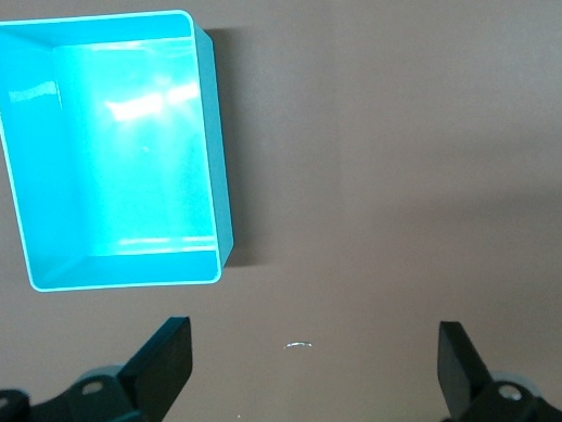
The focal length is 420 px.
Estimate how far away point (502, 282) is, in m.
0.623
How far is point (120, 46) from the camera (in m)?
0.564
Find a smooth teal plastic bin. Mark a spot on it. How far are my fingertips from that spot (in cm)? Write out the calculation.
Where the fingertips would meet: pixel (315, 344), depth ≈ 16.4 cm
Smooth teal plastic bin: pixel (105, 100), depth ≈ 57.6 cm
Ahead = object depth - fingertip depth = 57.6 - 16.4 = 41.2 cm
Right of the fingertips ≈ -31.6 cm
Down from the fingertips ≈ -18.0 cm
Distance = sqrt(ahead^2 + right^2 + down^2) = sqrt(41.2^2 + (-31.6)^2 + (-18.0)^2) = 55.0 cm
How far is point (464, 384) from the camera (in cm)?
11.6
